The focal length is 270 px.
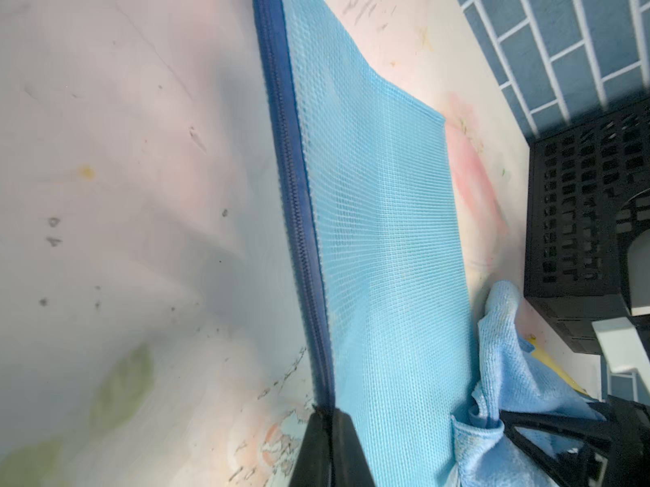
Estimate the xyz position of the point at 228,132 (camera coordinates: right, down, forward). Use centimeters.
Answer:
(-4.8, -5.1, 13.9)

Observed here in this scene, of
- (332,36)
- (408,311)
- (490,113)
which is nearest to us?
(332,36)

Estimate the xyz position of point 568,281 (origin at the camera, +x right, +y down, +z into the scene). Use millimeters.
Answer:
(301, 44, 332)

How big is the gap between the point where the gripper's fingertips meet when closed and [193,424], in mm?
62

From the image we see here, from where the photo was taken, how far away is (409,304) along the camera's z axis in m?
0.192

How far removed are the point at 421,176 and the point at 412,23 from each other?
0.147m

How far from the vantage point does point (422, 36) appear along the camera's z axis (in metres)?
0.276

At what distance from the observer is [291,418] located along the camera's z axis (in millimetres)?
138

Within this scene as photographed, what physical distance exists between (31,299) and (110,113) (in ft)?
0.227

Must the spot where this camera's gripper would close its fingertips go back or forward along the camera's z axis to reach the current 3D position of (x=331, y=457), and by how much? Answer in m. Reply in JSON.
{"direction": "back", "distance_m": 0.022}

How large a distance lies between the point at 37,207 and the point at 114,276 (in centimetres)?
3.1

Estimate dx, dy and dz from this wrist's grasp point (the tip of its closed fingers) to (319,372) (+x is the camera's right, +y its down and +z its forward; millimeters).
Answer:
(-3, -12, 5)

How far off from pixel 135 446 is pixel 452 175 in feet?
0.978

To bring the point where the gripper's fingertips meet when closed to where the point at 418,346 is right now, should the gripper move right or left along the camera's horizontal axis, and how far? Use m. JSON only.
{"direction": "right", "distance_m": 0.066}

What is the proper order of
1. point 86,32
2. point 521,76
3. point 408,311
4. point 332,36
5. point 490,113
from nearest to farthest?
1. point 86,32
2. point 332,36
3. point 408,311
4. point 490,113
5. point 521,76

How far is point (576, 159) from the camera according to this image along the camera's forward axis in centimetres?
38.9

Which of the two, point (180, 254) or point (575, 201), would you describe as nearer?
point (180, 254)

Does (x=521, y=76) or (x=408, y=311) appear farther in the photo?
(x=521, y=76)

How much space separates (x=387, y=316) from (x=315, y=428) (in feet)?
0.341

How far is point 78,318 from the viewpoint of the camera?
0.096m

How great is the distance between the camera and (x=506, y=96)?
0.431 m

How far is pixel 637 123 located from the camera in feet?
1.167

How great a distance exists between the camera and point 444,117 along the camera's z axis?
0.278 metres

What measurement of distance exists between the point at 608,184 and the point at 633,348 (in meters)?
0.249

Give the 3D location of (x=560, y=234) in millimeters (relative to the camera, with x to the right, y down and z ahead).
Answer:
(312, -10, 359)

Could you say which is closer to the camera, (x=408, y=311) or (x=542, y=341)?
(x=408, y=311)

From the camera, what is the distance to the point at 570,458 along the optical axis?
0.651ft
